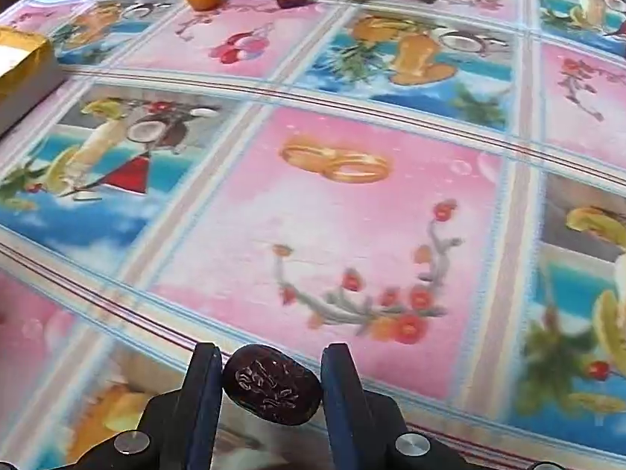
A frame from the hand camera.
1. Which of these is closer to the viewer: the shallow yellow-rimmed box tray @ (22, 64) or the dark wrinkled date @ (275, 387)?
the dark wrinkled date
2. I need the length of the dark wrinkled date @ (275, 387). No need to be exact. Say it as you would aloud.
three centimetres
